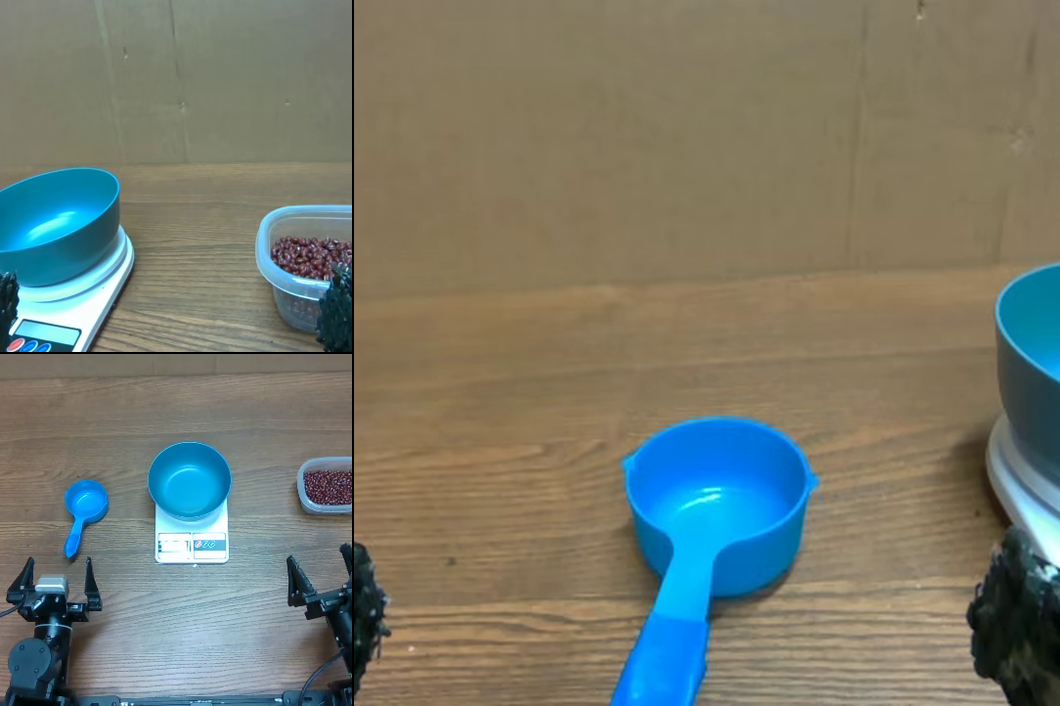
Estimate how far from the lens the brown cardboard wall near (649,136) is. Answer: Roughly 0.557 m.
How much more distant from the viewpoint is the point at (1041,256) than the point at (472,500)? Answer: 0.268 m farther.
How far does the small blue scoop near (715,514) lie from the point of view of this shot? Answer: Around 0.331 m.
